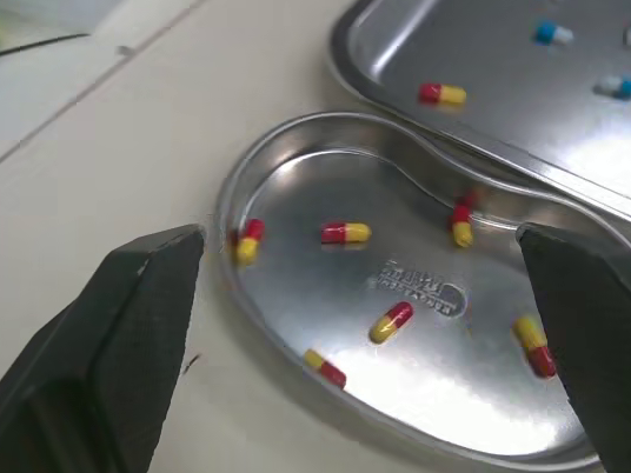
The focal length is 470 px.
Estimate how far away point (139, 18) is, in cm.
27.4
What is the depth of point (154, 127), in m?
0.227
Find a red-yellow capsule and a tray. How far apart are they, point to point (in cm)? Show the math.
Red-yellow capsule: pixel (312, 358), depth ≈ 16.9 cm
Tray: pixel (451, 381), depth ≈ 16.9 cm
Offset across the image ≈ 5.2 cm
Depth offset = 16.9 − 16.9 = 0.0 cm
Total distance = √(offset across the image² + depth offset²) = √(5.2² + 0.0²) = 5.2 cm
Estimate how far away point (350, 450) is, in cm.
15.3
